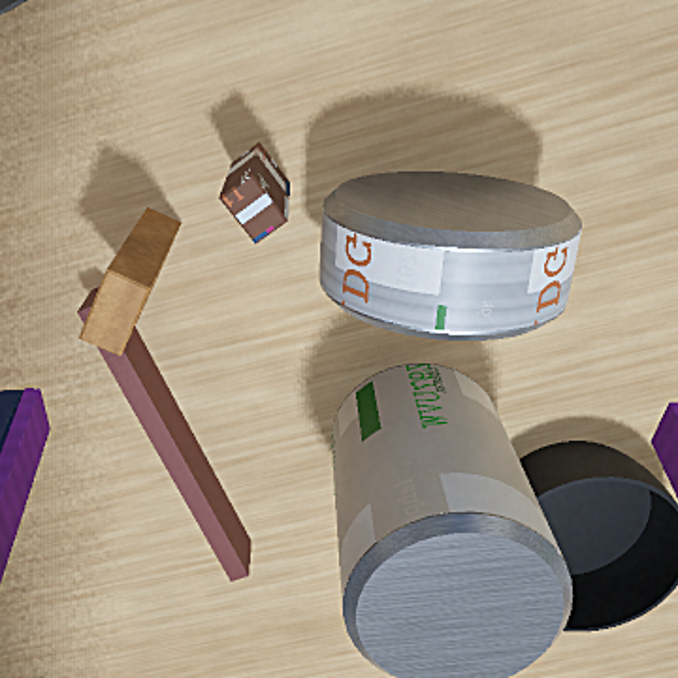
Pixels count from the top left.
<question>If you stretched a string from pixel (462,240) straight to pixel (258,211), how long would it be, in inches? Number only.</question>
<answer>2.6</answer>
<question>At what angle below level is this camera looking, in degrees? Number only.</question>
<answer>65</answer>
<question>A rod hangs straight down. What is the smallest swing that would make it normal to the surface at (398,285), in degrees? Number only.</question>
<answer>28</answer>
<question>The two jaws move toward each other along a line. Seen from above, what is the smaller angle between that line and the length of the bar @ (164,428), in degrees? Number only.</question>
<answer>66</answer>
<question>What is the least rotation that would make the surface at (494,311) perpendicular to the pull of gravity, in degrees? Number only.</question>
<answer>12</answer>
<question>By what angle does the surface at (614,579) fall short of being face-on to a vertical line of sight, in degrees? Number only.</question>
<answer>80</answer>
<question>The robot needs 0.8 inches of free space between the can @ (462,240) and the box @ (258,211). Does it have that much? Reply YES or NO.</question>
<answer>NO</answer>
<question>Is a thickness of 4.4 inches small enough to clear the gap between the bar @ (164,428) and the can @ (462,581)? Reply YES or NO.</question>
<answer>NO</answer>
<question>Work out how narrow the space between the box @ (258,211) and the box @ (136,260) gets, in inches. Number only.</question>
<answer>1.2</answer>
